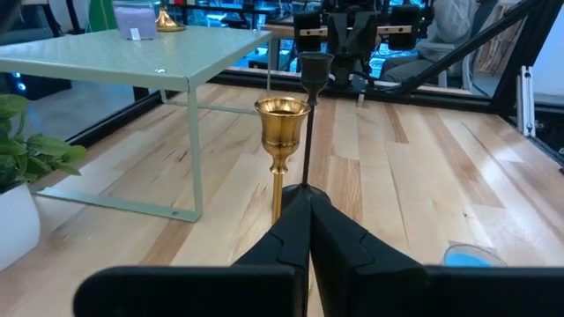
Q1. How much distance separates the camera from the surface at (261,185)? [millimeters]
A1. Approximately 376 millimeters.

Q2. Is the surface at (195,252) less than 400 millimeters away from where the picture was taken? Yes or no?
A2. Yes.

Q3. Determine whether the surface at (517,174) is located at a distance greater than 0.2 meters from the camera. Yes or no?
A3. Yes.

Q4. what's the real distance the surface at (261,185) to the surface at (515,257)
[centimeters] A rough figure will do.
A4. Around 29 centimeters, point to point.

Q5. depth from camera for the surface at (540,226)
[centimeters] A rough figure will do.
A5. Roughly 33 centimeters.

